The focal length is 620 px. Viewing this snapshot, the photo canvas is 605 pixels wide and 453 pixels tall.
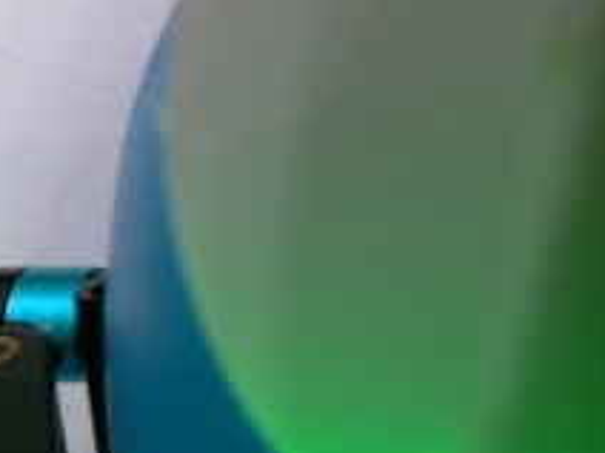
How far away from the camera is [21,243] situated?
0.676 feet

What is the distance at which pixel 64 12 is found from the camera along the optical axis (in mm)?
222

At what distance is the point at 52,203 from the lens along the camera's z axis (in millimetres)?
209

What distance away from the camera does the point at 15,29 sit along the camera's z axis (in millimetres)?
220

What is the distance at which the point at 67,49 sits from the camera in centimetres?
21.9

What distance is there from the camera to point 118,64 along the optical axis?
0.718 ft

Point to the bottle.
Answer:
[146, 423]

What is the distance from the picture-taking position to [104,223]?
20.8cm

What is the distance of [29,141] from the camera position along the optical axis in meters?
0.213
